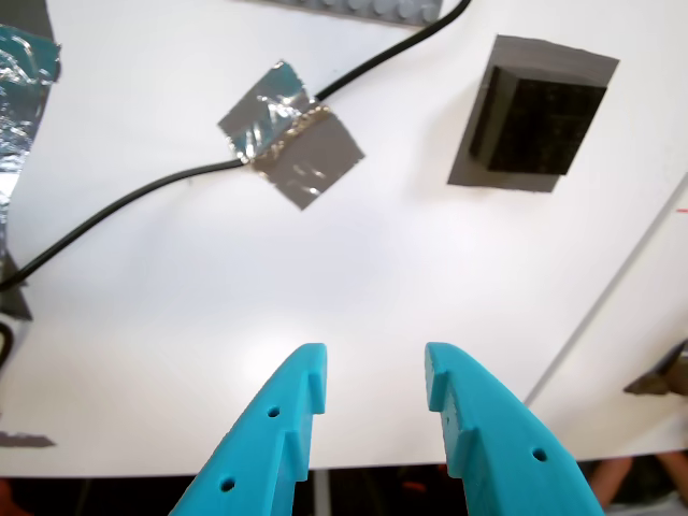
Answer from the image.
How far off is the spot at pixel (288, 76) from whoever took this picture? (Unit: mm) Tell me briefly.
Answer:
Maybe 132 mm.
Who's closer to the camera, the spot at pixel (18, 171) or the spot at pixel (115, 409)? Tell me briefly.
Answer:
The spot at pixel (18, 171).
Compute the norm of the vector from the spot at pixel (610, 326) to the spot at pixel (288, 76). (Unit: mm) Tell me briefly.
Answer:
Straight line: 209 mm.
Next, the distance between the spot at pixel (18, 171) and the spot at pixel (521, 283). (Unit: mm) Answer in a sentence.
Answer:
It comes to 212 mm.
Which is nearest the camera out of the spot at pixel (234, 235) and the spot at pixel (521, 283)? Tell me briefly.
Answer:
The spot at pixel (234, 235), I think.
The spot at pixel (115, 409) is how far from the spot at pixel (234, 235)? (Unit: mm) Tell me briefly.
Answer:
Estimated: 132 mm.
